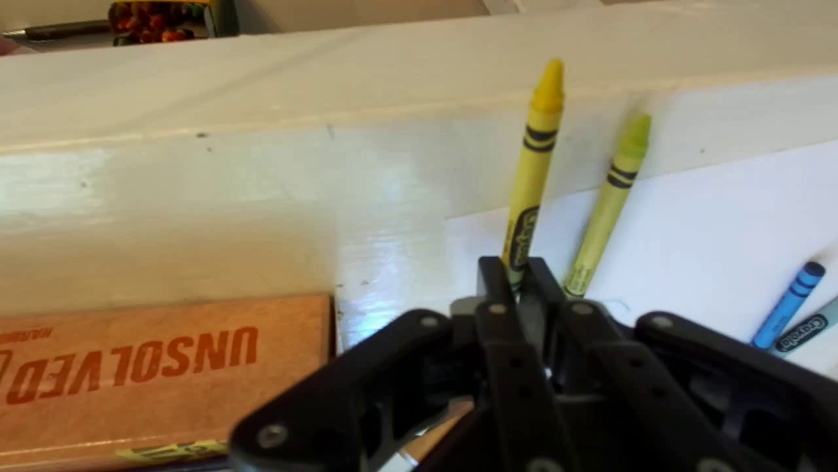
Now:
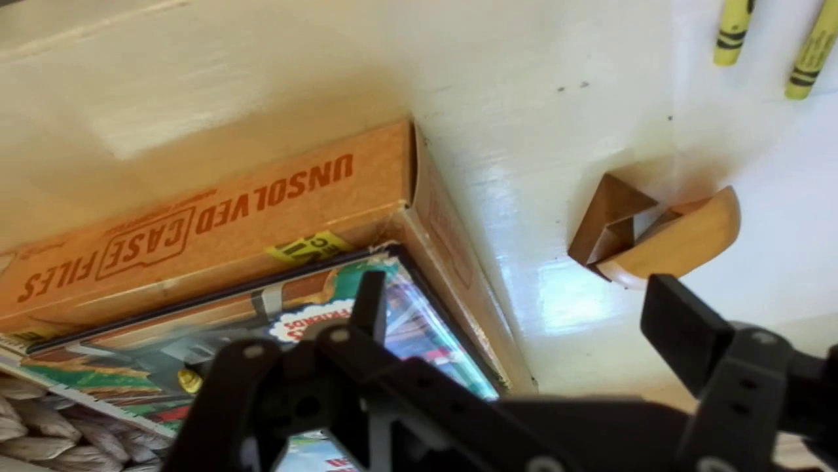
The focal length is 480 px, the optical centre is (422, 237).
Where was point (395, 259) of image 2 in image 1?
out of view
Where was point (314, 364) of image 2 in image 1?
on the gripper
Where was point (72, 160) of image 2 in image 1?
out of view
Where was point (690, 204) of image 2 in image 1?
hidden
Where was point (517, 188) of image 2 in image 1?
hidden
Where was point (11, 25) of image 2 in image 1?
out of view
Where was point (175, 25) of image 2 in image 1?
out of view
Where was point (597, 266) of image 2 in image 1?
hidden
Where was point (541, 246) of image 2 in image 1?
hidden
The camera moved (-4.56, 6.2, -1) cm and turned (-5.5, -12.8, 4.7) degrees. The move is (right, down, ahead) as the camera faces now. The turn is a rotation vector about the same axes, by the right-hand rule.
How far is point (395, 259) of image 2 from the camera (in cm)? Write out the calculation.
In image 1: out of view, so can't triangulate
Estimated depth ≈ 17.9 cm
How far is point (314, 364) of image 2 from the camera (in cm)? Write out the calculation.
In image 1: it moves with the camera, so can't triangulate
Estimated depth ≈ 11.1 cm
